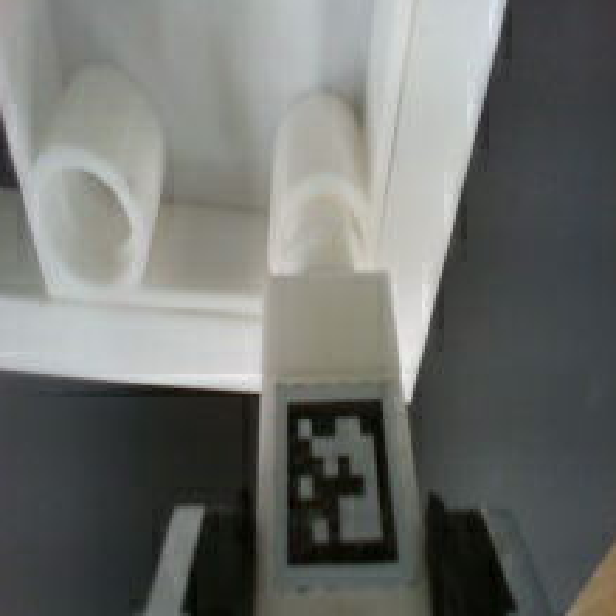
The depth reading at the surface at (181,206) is 15.3 cm.
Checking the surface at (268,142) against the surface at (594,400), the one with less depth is the surface at (268,142).
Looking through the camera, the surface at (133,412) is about 20.9 cm away.
